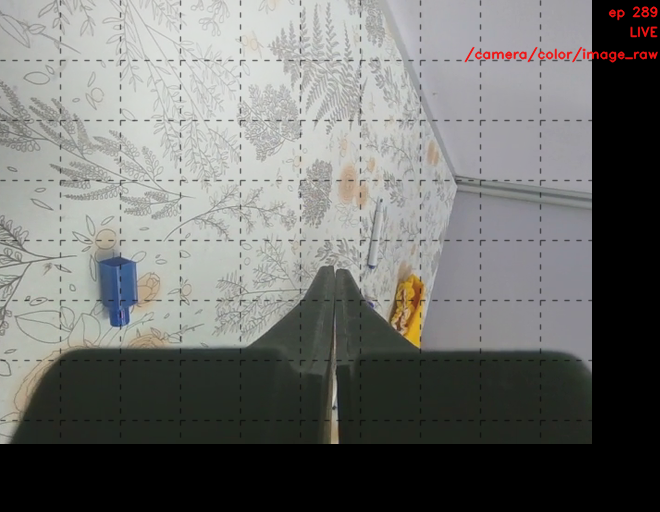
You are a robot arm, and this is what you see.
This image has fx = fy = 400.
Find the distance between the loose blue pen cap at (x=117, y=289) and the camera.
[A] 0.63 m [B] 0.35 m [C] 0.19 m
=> C
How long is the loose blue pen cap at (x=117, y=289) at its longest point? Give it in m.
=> 0.03 m
